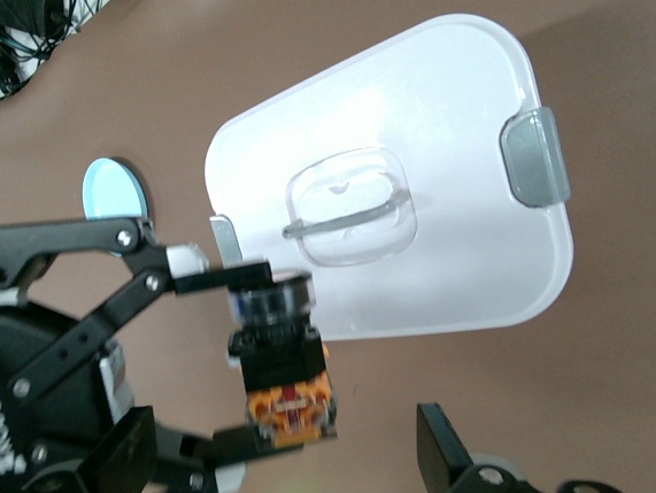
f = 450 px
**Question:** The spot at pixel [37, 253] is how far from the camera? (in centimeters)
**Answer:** About 19.0 cm

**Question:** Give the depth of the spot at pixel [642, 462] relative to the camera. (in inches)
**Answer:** About 17.9 in

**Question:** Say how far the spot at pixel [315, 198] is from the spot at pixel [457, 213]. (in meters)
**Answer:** About 0.131 m

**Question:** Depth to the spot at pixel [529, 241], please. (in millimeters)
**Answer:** About 322 mm

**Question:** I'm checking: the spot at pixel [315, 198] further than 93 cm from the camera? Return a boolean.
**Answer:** False

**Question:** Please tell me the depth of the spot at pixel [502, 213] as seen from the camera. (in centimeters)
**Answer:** About 32.6 cm

